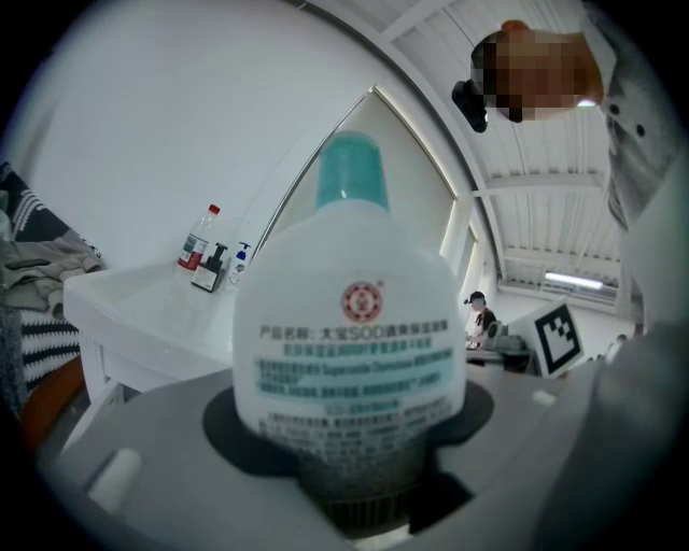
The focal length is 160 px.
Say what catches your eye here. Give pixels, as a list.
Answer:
- white bottle (350,354)

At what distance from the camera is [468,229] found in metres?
2.11

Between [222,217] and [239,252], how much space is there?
7.38 inches

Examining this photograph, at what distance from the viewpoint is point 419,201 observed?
1366 mm

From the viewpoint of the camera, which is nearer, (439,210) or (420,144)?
(420,144)

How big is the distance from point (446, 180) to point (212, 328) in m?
2.31

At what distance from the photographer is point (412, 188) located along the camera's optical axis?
1294 millimetres

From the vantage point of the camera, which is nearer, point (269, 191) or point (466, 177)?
point (269, 191)

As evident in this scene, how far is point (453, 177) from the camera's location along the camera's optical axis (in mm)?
1491

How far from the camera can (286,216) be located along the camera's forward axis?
2.689ft

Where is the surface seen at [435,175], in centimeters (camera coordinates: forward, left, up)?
(146.7, -95.5, 106.7)

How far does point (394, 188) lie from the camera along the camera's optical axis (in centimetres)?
118.2

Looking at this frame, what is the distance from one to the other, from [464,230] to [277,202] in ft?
6.57

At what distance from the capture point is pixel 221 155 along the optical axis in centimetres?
46.4

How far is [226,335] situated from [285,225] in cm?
60.4

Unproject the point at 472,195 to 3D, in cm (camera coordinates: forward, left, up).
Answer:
(168.4, -163.1, 103.6)

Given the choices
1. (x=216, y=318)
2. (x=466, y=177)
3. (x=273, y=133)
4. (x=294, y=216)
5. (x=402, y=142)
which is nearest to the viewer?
(x=216, y=318)

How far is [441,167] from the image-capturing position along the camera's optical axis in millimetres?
1449
